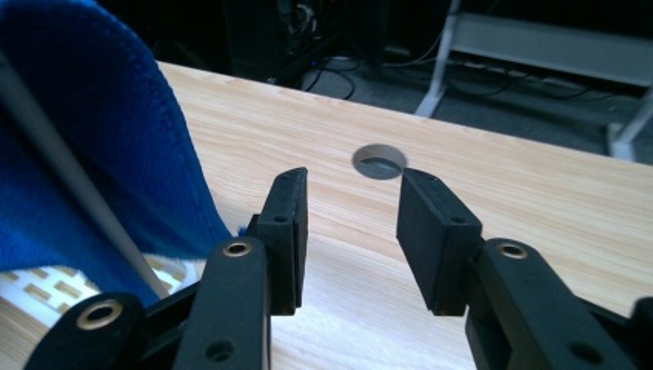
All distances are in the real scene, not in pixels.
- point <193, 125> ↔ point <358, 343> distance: 27.0 centimetres
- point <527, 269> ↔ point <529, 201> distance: 23.6 centimetres
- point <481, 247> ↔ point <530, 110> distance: 172.8 centimetres
